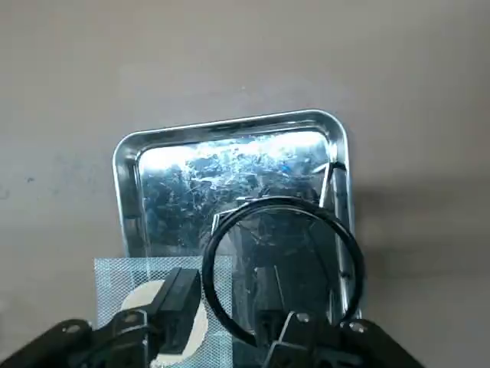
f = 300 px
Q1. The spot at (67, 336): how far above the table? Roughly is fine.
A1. 0.19 m

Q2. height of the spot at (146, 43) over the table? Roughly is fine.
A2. 0.00 m

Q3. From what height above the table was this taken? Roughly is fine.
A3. 0.27 m

